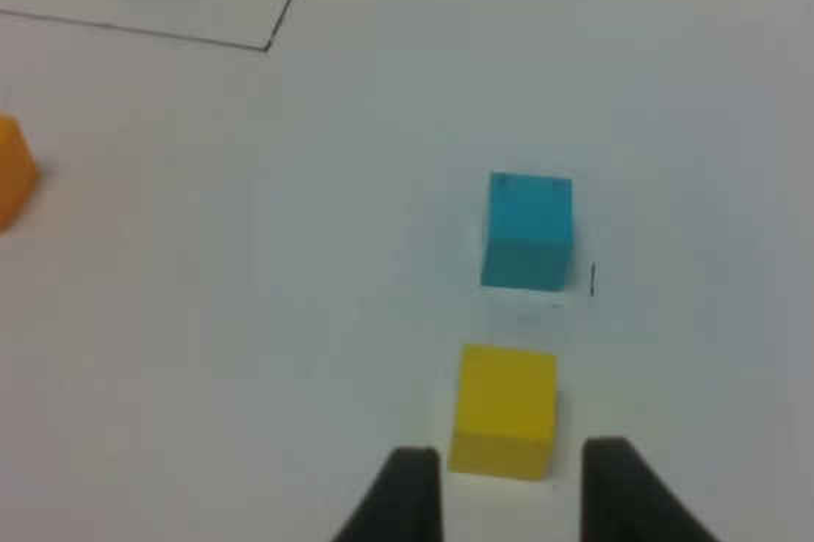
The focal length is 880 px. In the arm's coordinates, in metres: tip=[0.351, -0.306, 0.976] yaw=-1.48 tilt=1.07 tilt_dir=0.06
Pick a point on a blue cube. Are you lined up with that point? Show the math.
Blue cube: pixel (528, 228)
Where the gripper would land if lowered straight down: below the image
Offset right in the image ~ 0.034 m
Offset up in the image ~ 0.222 m
Image right, in the arm's axes = (cos(yaw), sin(yaw)) = (cos(-1.48), sin(-1.48)) = (0.091, -0.996)
Image up, in the arm's axes = (-sin(yaw), cos(yaw)) = (0.996, 0.091)
Move = offset right * image right + offset up * image up = 0.034 * (0.091, -0.996) + 0.222 * (0.996, 0.091) = (0.224, -0.014) m
Target = tip + move = (0.351, -0.306) + (0.224, -0.014) = (0.575, -0.320) m
Distance to move = sqrt(0.224**2 + (-0.014)**2) = 0.224 m
Lined up (within 0.02 m)? 0.224 >= 0.02, so no
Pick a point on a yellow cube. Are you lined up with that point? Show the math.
Yellow cube: pixel (504, 407)
Where the gripper would land if lowered straight down: below the image
Offset right in the image ~ 0.020 m
Offset up in the image ~ 0.129 m
Image right, in the arm's axes = (cos(yaw), sin(yaw)) = (cos(-1.48), sin(-1.48)) = (0.091, -0.996)
Image up, in the arm's axes = (-sin(yaw), cos(yaw)) = (0.996, 0.091)
Move = offset right * image right + offset up * image up = 0.020 * (0.091, -0.996) + 0.129 * (0.996, 0.091) = (0.130, -0.008) m
Target = tip + move = (0.351, -0.306) + (0.130, -0.008) = (0.481, -0.314) m
Distance to move = sqrt(0.130**2 + (-0.008)**2) = 0.130 m
Lined up (within 0.02 m)? 0.130 >= 0.02, so no
